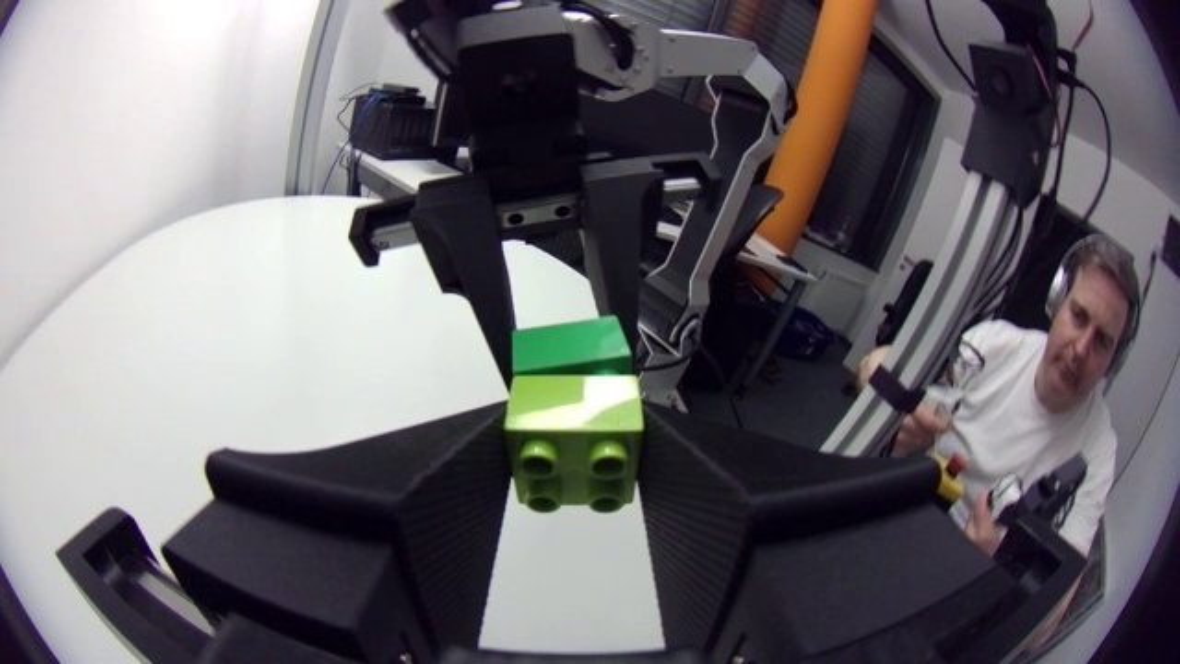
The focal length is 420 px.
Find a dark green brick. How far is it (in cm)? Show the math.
Position in the image: (570, 345)
Edges: (513, 345), (627, 345)
Size in pixels = 627 - 513 = 114 px
True size ≈ 3.0 cm
Distance from the camera = focal length · true size / size in pixels = 420 · 3.0 / 114 = 11.1 cm
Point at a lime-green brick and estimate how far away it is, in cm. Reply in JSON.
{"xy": [574, 439], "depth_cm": 8.9}
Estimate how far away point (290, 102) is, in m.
0.974
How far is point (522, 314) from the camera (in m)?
0.665
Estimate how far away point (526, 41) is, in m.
0.133
